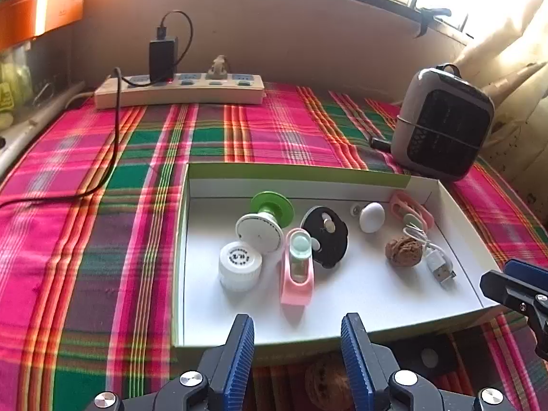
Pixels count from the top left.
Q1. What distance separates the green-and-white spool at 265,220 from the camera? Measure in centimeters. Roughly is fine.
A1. 18

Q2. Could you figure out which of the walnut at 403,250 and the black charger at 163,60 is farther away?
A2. black charger

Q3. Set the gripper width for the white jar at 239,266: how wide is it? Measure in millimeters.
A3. 26

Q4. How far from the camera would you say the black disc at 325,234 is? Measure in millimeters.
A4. 206

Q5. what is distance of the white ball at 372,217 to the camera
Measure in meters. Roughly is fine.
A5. 0.23

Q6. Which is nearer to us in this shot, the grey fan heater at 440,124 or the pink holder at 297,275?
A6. pink holder

